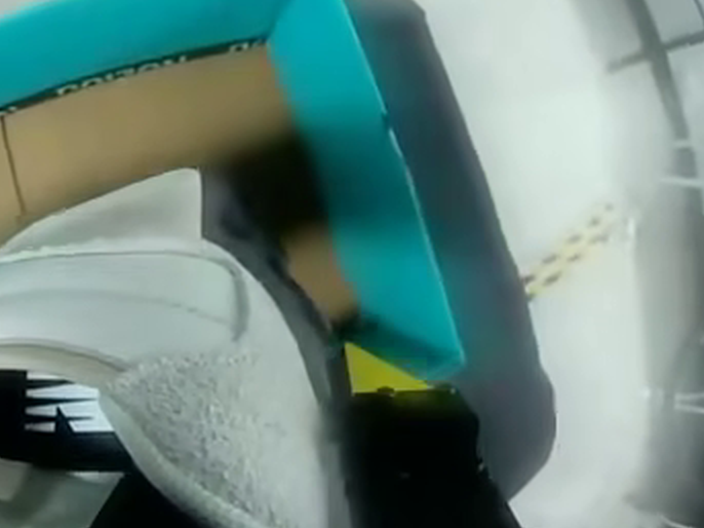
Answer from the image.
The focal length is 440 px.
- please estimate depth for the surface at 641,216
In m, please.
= 1.88
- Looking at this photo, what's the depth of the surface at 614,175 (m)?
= 1.76
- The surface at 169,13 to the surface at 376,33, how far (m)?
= 0.24
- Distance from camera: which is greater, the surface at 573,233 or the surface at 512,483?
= surface at 573,233
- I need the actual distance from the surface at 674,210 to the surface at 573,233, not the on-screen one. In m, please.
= 1.07
